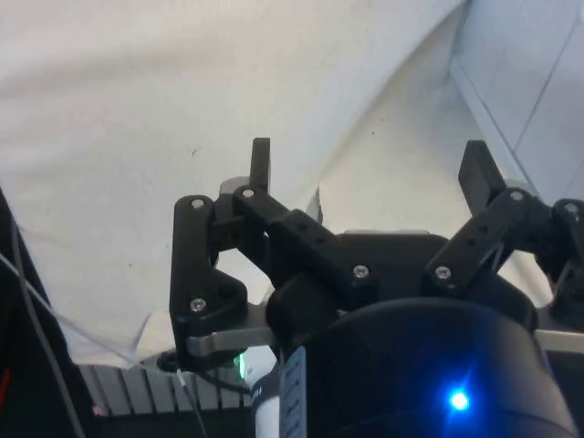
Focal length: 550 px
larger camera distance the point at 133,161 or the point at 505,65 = The point at 133,161
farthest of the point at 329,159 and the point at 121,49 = The point at 329,159
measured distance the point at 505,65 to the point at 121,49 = 0.352 m
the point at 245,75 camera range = 0.571 m
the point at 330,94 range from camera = 0.584 m
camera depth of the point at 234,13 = 0.527 m
